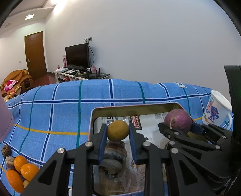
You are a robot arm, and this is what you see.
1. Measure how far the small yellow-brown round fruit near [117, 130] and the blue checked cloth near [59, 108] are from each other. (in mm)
roughly 173 millimeters
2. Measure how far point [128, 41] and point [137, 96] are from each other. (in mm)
roughly 1169 millimeters
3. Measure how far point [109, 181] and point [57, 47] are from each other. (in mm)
roughly 3169 millimeters
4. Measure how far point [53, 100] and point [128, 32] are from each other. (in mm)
roughly 1261 millimeters
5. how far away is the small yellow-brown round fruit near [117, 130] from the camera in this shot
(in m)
Roughly 0.102 meters.
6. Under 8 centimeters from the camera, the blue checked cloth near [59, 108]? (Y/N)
N.
